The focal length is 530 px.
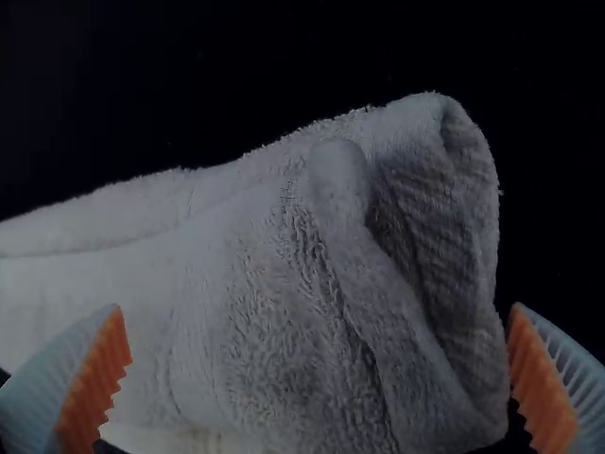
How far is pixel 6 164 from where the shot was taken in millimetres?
339

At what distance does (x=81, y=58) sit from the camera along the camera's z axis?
286 mm

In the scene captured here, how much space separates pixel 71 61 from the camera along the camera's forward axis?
0.961 ft

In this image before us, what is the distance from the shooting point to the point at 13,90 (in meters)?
0.334
